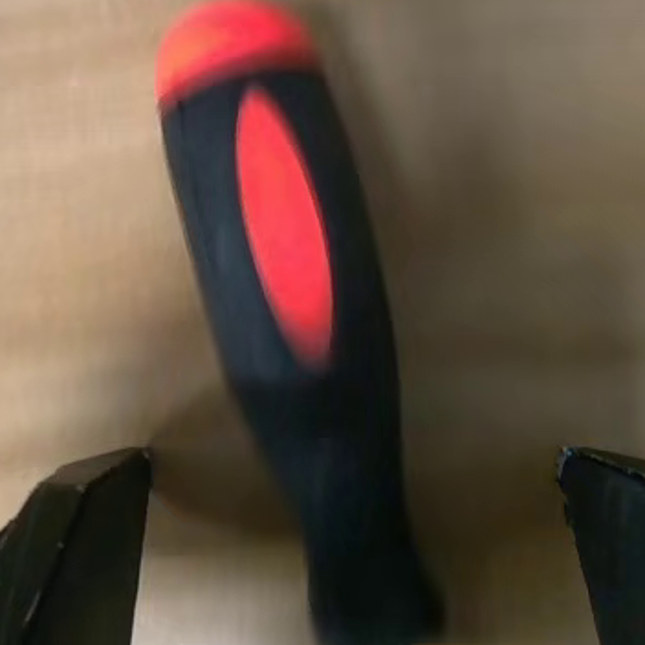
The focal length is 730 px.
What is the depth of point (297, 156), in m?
0.090
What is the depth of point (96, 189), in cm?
11.1
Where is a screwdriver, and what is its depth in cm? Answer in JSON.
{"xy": [266, 180], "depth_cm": 9.0}
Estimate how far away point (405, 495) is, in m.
0.097
